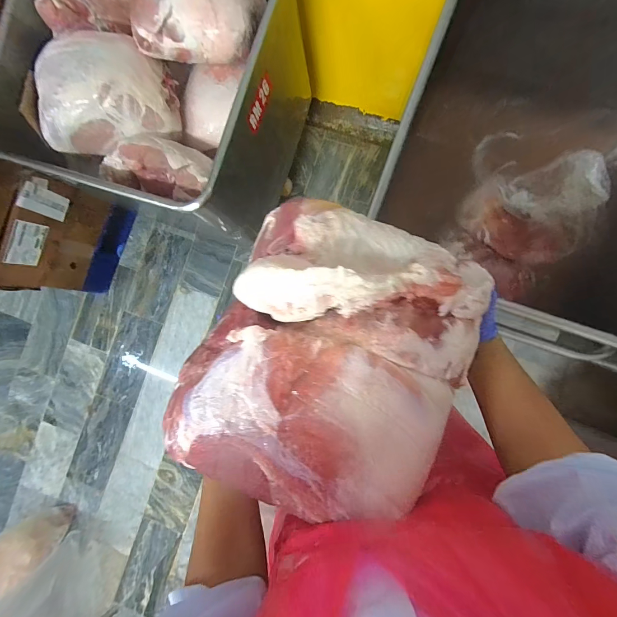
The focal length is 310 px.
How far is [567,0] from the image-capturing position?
26.20 inches

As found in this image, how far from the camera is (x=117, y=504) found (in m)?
1.445

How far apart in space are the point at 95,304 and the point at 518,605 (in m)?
1.694

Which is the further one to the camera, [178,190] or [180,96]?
[180,96]

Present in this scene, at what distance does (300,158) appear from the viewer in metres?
1.299

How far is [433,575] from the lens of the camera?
0.187m

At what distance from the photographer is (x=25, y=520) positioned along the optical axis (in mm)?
1409

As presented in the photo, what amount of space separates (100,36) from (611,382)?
1.732 m

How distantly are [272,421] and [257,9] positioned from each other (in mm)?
899

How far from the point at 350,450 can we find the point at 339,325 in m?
0.125

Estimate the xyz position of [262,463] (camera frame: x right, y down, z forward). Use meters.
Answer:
(-0.045, 0.149, 0.301)

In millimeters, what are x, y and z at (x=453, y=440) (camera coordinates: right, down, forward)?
(215, 195, 463)

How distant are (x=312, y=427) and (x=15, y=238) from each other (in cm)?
116.8

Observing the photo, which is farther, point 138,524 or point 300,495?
point 138,524

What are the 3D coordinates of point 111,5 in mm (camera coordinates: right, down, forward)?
(-486, -747, 771)

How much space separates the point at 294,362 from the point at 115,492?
166.8 centimetres

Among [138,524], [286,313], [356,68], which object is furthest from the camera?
[138,524]

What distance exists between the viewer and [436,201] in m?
0.987

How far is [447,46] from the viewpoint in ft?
2.472

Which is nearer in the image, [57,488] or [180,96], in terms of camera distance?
[180,96]

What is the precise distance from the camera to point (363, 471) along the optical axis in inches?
12.22

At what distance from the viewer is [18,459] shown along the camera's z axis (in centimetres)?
151.1

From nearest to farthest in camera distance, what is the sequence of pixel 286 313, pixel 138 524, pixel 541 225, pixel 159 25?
pixel 286 313
pixel 159 25
pixel 541 225
pixel 138 524
